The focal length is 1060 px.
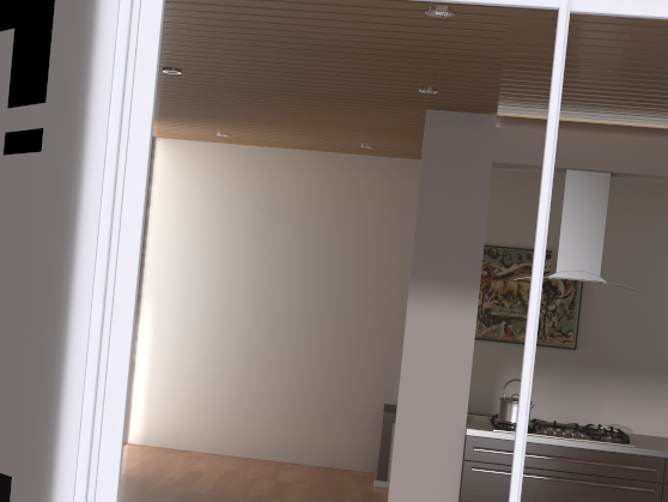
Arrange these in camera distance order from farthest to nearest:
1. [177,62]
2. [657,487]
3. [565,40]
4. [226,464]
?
[226,464], [657,487], [177,62], [565,40]

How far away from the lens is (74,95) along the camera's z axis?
110 inches

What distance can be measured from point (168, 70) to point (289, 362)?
411 centimetres

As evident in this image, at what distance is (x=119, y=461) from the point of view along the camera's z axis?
2.80 meters

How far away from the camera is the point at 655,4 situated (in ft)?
9.02

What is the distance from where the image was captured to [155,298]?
364 inches

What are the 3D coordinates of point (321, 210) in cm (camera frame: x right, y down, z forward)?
(-11, -35, 916)

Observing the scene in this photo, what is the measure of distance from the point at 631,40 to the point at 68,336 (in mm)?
2394

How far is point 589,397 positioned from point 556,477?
310 cm

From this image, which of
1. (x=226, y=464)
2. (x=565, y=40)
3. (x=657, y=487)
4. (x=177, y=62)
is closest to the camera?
(x=565, y=40)

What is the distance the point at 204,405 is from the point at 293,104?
3.64 meters

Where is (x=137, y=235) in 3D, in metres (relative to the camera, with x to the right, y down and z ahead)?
(-0.52, -0.04, 2.80)

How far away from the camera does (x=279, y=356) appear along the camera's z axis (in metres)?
9.16

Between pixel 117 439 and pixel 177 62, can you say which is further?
pixel 177 62

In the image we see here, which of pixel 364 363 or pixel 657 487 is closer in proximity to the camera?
pixel 657 487

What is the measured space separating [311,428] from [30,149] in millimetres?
6620

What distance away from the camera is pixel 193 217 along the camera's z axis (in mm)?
9226

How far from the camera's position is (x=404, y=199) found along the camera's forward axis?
29.9ft

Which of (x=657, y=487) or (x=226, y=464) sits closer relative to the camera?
(x=657, y=487)

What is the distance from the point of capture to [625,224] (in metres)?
8.99

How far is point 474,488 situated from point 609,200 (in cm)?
375

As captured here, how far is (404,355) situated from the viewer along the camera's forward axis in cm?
616

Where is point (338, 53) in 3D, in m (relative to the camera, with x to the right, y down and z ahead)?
(0.02, -0.87, 4.73)
